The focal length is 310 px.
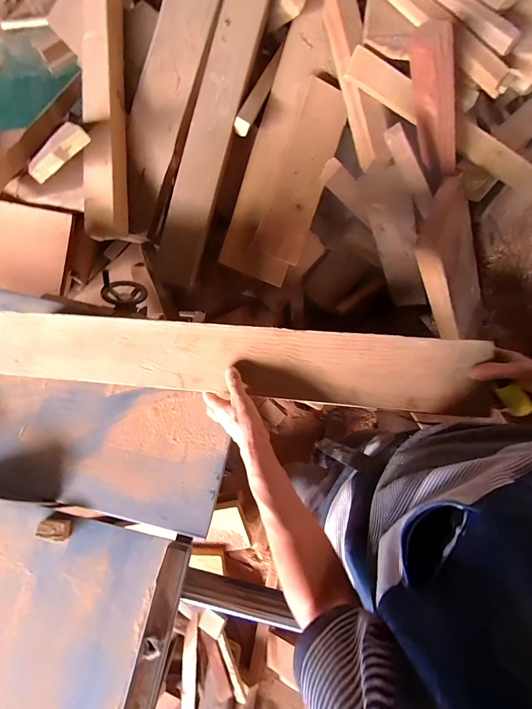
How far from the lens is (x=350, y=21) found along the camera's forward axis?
952 mm

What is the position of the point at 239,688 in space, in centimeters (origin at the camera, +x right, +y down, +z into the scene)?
(-9.2, 113.1, 100.4)

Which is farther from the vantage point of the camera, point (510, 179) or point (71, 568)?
point (510, 179)

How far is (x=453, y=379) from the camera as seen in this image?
1.653 feet

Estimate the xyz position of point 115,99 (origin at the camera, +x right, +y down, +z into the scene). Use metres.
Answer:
(-0.442, -0.737, 0.886)

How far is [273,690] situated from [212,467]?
1140mm

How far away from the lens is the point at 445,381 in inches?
19.87

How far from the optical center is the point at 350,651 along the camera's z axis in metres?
0.240

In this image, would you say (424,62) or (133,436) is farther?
(424,62)

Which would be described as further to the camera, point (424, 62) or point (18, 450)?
point (424, 62)

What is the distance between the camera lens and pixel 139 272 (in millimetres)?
1160

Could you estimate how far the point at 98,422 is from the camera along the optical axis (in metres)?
0.626

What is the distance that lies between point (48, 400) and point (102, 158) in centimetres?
70.5

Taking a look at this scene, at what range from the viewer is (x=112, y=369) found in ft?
1.758

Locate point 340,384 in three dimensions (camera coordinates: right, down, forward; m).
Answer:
(0.121, 0.052, 0.513)

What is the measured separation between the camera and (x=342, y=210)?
1.220m

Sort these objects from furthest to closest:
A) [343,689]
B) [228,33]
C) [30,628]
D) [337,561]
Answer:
[228,33] > [30,628] > [337,561] > [343,689]

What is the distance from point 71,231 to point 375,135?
1.036 meters

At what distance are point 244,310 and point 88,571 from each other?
96.3 centimetres

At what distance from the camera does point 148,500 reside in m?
0.596

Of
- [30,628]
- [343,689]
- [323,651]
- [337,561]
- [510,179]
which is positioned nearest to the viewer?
[343,689]

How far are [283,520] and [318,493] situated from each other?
0.225m

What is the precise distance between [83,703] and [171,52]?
1564 millimetres
